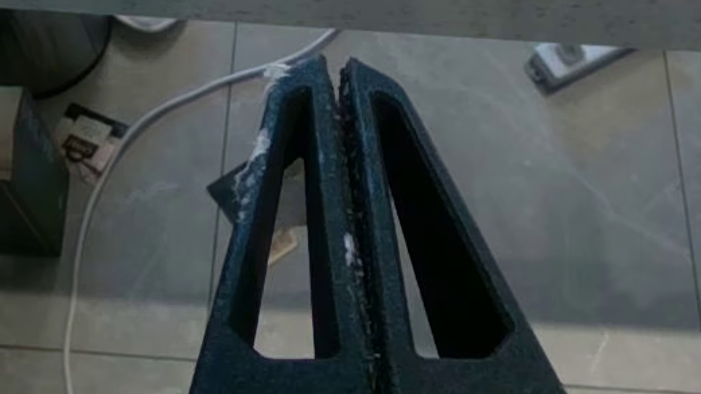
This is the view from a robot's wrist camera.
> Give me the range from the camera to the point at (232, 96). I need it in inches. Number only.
44.5
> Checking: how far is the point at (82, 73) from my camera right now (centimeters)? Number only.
108.3
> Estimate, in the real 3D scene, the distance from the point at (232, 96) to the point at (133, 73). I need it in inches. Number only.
5.1
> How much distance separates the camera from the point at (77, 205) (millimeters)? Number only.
1054
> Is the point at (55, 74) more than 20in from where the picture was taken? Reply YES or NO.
YES
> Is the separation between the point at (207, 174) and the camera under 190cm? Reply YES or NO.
YES
